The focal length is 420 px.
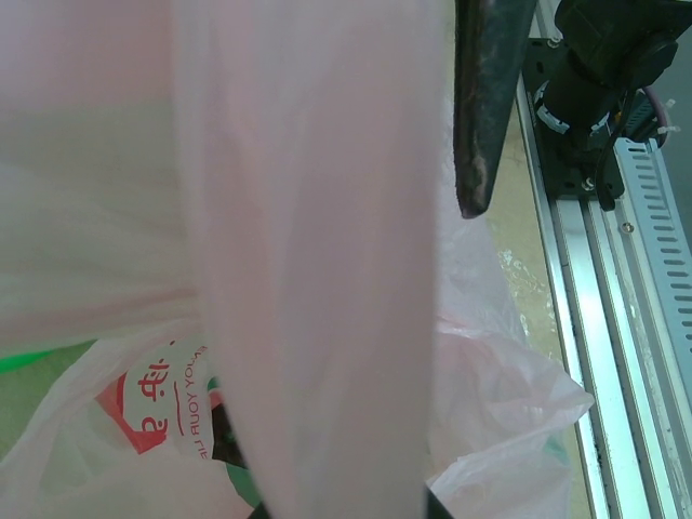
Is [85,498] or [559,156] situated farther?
[559,156]

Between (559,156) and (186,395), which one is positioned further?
(559,156)

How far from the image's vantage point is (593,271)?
364mm

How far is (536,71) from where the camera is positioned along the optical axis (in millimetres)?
441

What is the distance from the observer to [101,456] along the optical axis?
0.169 meters

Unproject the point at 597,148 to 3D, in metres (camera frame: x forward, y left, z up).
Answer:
(0.399, -0.244, 0.103)

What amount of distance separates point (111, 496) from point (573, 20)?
41.8 centimetres

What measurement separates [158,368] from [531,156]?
1.244ft

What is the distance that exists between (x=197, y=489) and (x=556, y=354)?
0.283 m

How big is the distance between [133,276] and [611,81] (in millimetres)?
371

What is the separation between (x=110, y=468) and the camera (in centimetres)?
16.7

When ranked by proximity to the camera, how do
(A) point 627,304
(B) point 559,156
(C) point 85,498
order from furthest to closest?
(B) point 559,156, (A) point 627,304, (C) point 85,498

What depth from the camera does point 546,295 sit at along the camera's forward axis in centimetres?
35.3

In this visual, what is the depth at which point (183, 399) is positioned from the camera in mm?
176

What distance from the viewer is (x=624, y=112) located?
0.348 m

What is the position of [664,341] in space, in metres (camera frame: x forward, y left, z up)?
(0.340, -0.263, -0.069)

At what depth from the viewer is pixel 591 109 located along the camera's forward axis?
0.380 m
